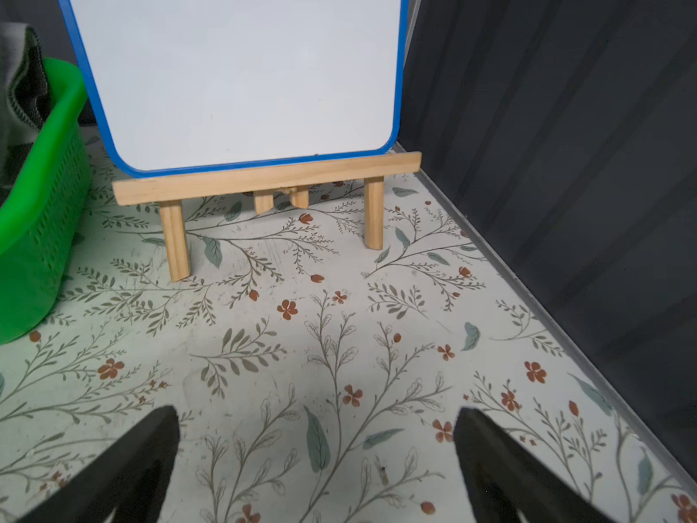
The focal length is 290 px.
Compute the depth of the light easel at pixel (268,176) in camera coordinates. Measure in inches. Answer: It's about 8.3 inches away.
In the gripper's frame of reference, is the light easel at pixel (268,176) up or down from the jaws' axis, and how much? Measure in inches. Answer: Roughly 1.7 inches up.
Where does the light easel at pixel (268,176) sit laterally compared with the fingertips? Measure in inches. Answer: About 1.6 inches left, I think.
